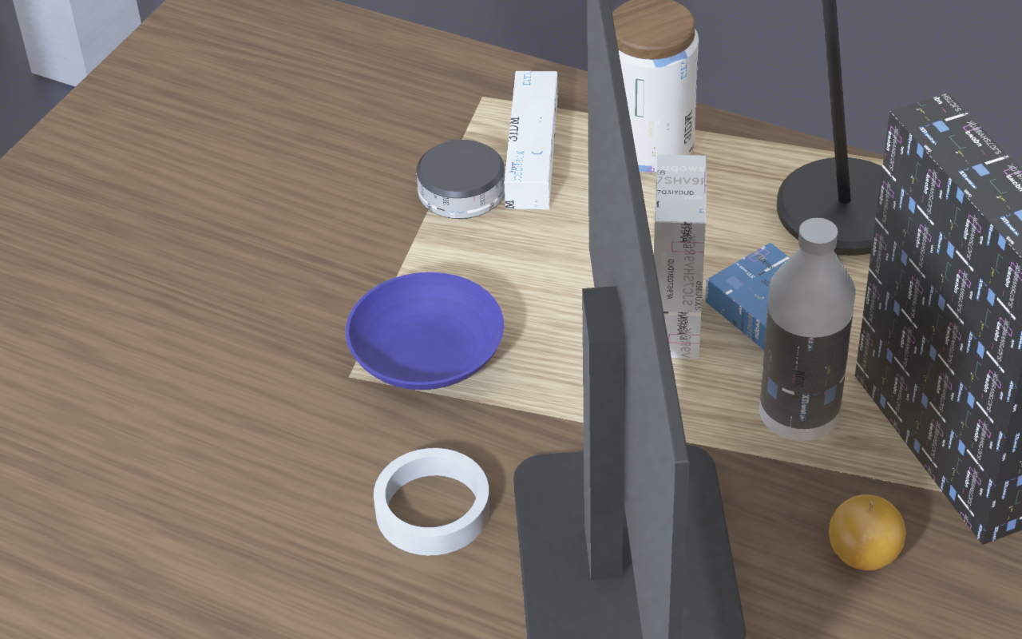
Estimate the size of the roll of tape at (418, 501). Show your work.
Physical size ≈ 9.4 cm
Endpoints: (374, 501), (489, 501)
Apparent size = 489 - 374 = 115 px
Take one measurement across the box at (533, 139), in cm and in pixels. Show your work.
Physical size ≈ 4.5 cm
Endpoints: (508, 138), (554, 141)
Apparent size = √((554 - 508)² + (141 - 138)²) = 46 px
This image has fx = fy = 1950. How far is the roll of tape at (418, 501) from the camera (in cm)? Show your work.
Depth = focal length × physical size / apparent size = 1950 × 9.4 / 115 = 159.4 cm
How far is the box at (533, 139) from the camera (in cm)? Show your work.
Depth = focal length × physical size / apparent size = 1950 × 4.5 / 46 = 190.8 cm
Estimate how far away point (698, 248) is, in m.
1.641
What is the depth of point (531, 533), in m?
1.591
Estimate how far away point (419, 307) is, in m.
1.779
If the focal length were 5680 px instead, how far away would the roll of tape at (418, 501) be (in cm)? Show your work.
Depth = focal length × physical size / apparent size = 5680 × 9.4 / 115 = 464.3 cm
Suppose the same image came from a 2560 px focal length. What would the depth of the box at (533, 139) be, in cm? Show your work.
Depth = focal length × physical size / apparent size = 2560 × 4.5 / 46 = 250.4 cm
